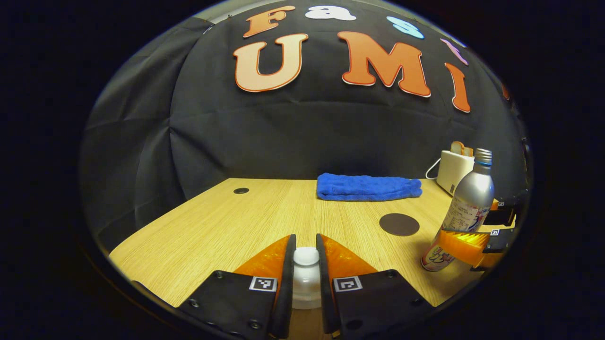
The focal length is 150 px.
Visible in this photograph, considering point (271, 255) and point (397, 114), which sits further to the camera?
point (397, 114)

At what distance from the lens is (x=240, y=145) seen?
22.69 inches

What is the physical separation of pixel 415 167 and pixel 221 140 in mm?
826

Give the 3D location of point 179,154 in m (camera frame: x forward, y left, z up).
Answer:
(0.523, 0.572, 0.094)

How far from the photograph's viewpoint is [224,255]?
0.197m

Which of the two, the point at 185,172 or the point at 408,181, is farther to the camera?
the point at 185,172

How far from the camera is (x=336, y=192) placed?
44.1cm

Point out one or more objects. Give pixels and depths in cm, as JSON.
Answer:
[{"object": "table", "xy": [212, 226], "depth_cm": 27.7}, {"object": "teacup lid", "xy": [306, 257], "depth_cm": 10.2}]

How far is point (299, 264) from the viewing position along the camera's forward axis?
0.305ft

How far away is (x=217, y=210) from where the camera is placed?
1.171 feet

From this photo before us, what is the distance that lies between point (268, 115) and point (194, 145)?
371 millimetres

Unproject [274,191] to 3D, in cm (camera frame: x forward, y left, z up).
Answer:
(50.8, 9.8, -7.6)

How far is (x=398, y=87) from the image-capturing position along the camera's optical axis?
382 millimetres

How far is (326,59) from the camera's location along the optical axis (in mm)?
390

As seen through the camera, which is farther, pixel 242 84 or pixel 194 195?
pixel 194 195

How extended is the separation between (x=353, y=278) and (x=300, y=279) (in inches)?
1.47

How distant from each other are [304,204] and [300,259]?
0.315 meters

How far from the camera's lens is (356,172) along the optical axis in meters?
0.562
